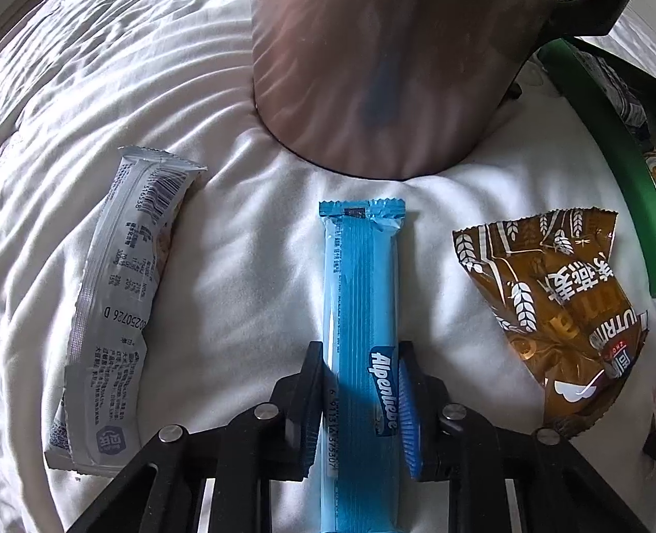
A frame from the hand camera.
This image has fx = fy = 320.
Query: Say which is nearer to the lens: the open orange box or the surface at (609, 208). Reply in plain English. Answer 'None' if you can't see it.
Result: None
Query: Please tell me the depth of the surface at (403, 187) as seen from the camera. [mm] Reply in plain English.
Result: 143 mm.
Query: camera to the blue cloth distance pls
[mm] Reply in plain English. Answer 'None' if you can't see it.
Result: None
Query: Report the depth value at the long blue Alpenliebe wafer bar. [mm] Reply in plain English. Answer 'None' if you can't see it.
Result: Around 104 mm.
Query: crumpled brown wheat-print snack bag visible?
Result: yes
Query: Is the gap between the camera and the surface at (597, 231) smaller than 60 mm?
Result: no
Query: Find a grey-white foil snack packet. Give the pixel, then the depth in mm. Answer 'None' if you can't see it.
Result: (112, 313), 97 mm
